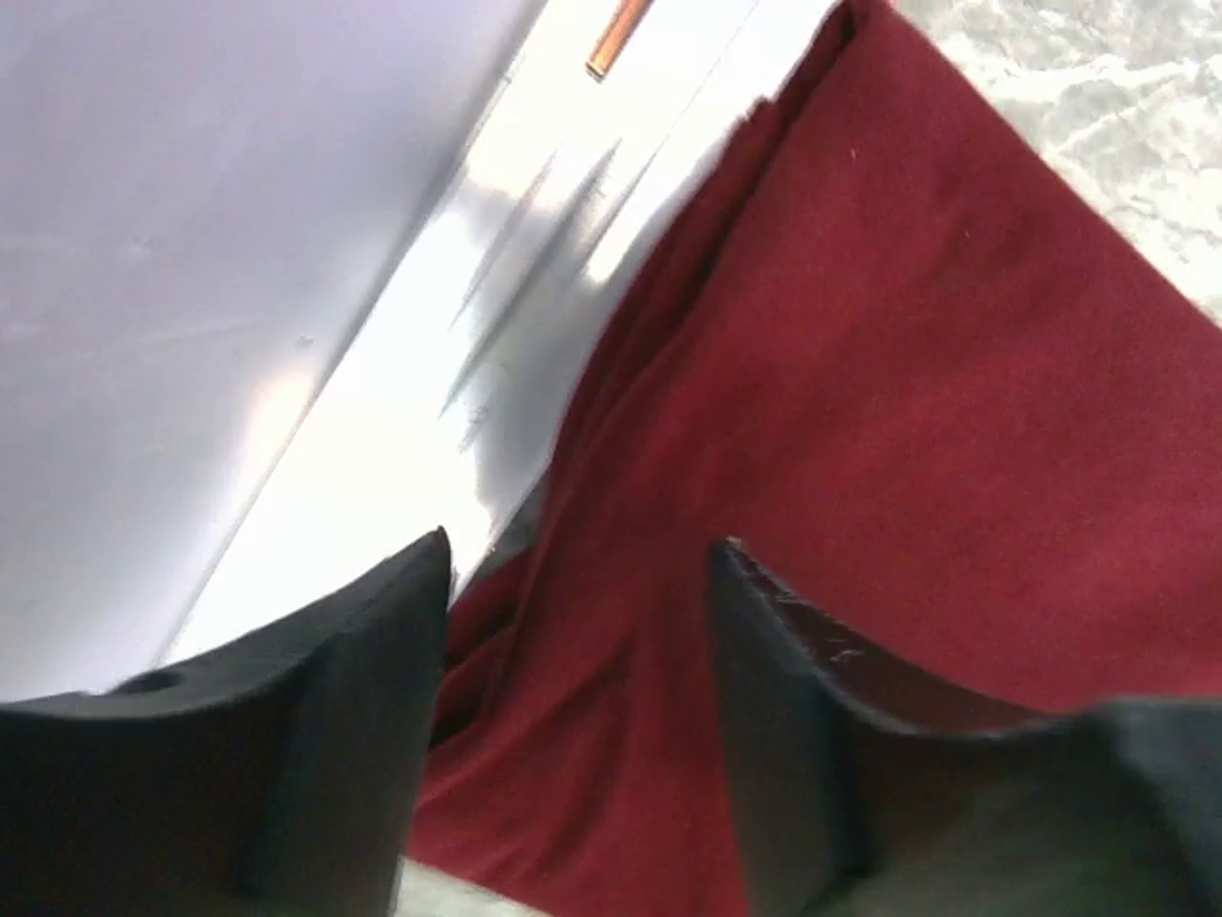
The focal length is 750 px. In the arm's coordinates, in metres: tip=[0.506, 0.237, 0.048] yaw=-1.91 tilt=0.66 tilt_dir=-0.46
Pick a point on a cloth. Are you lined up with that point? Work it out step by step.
Cloth: at (884, 363)
Going straight down, the gripper lands at: (574, 512)
Offset right in the image: about 0.072 m
Offset up in the image: about 0.034 m
Image right, in the arm's axes = (cos(yaw), sin(yaw)) = (cos(-1.91), sin(-1.91)) = (-0.333, -0.943)
Image up, in the arm's axes = (-sin(yaw), cos(yaw)) = (0.943, -0.333)
Move = offset right * image right + offset up * image up = 0.072 * (-0.333, -0.943) + 0.034 * (0.943, -0.333) = (0.008, -0.079) m
Target = tip + move = (0.506, 0.237) + (0.008, -0.079) = (0.514, 0.158) m
Length of the move = sqrt(0.008^2 + (-0.079)^2) = 0.079 m
Lined up (within 0.02 m)? 0.079 >= 0.02, so no
